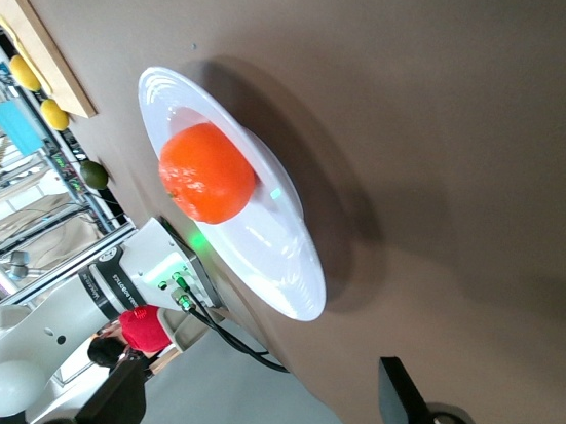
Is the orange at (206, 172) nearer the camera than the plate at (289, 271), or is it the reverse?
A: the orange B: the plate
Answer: A: the orange
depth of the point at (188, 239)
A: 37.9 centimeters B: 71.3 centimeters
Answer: B: 71.3 centimeters
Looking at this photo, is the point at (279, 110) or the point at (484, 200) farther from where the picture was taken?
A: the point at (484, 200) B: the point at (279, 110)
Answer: B: the point at (279, 110)
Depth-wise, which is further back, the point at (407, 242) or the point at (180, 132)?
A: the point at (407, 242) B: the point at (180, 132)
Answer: B: the point at (180, 132)
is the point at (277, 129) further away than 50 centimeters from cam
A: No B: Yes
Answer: A: No
